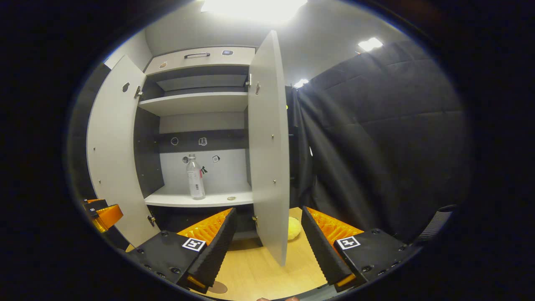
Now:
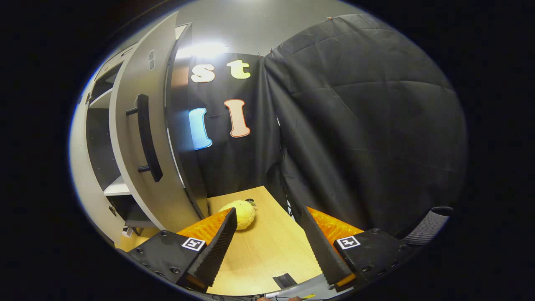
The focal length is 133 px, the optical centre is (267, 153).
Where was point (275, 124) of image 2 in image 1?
[308, 155]
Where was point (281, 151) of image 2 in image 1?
[312, 178]
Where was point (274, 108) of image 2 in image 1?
[308, 140]
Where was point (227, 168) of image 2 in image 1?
hidden
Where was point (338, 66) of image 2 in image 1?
[365, 105]
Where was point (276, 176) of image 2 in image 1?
[306, 200]
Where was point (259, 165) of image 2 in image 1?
[293, 191]
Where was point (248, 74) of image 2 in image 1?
[286, 107]
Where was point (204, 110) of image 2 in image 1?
hidden
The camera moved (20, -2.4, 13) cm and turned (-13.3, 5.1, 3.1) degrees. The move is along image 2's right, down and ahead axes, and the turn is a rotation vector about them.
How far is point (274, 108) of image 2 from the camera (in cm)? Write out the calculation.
In image 1: (308, 140)
Lens distortion: too large to triangulate
Depth by eye ~ 104.3 cm
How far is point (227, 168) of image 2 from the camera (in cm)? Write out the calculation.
In image 1: hidden, so can't triangulate
Depth by eye ~ 89.2 cm
